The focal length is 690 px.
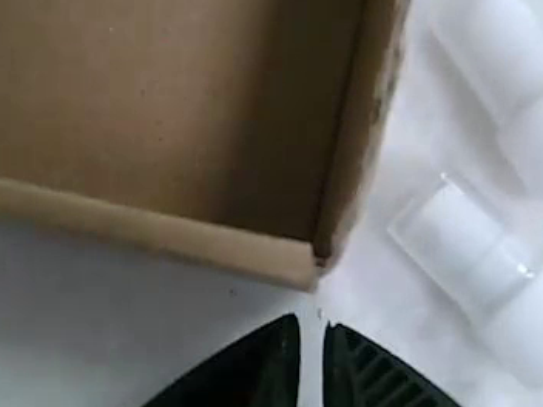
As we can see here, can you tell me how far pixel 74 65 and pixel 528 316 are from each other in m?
0.115

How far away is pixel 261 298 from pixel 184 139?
0.040 metres

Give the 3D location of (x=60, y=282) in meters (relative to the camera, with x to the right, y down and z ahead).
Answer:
(-0.046, 0.018, 0.158)

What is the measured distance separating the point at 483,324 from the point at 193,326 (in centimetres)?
6.5

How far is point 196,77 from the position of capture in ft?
0.545

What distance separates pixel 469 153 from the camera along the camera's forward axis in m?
0.161

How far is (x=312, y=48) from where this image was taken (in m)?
0.166

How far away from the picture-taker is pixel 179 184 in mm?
163

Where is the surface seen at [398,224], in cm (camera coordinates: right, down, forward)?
(2.9, 0.5, 15.6)

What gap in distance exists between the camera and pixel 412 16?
0.166m

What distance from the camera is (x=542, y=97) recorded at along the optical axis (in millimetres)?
145

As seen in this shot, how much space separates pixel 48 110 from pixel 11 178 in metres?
0.017

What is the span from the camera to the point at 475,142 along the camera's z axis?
0.161m

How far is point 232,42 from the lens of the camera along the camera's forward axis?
0.167 metres

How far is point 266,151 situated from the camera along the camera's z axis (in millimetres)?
163

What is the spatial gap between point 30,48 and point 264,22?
53 mm

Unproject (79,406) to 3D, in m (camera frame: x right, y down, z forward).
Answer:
(-0.042, 0.045, 0.156)
